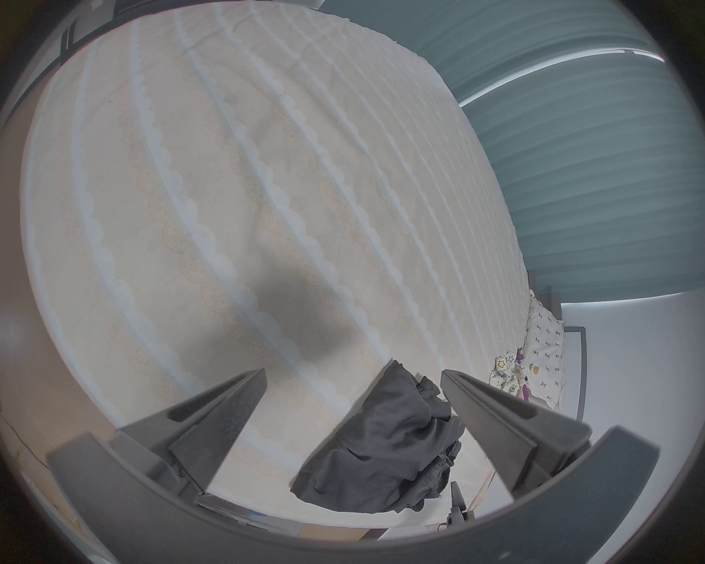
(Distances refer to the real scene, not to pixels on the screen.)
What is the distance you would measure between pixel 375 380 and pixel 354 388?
31 mm

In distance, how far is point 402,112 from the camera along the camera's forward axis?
30.5 centimetres

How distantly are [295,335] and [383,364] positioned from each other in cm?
11.5

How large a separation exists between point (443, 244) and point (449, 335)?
163mm

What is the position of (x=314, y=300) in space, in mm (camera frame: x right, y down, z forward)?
(-34, 16, 172)

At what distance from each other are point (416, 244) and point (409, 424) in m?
0.24

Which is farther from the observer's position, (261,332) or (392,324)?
(392,324)

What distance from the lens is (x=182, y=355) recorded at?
10.5cm

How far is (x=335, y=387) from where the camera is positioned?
176mm

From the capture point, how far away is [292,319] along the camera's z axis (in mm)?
158

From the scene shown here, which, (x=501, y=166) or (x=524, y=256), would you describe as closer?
(x=501, y=166)

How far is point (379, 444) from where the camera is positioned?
161 mm

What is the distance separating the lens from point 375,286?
8.53 inches

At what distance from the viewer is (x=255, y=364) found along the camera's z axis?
0.14 meters

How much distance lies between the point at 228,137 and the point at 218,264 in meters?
0.12

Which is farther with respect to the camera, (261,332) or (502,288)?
(502,288)

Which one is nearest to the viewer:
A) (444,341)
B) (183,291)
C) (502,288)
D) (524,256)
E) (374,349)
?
(183,291)

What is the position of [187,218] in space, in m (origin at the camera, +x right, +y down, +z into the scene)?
(-0.126, -0.049, 0.114)

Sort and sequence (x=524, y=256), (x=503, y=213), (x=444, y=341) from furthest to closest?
1. (x=524, y=256)
2. (x=503, y=213)
3. (x=444, y=341)

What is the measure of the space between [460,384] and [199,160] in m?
0.23

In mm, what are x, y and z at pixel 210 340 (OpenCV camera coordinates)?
(-105, 43, 119)

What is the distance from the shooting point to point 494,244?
1.771 feet

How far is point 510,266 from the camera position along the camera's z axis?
26.89 inches
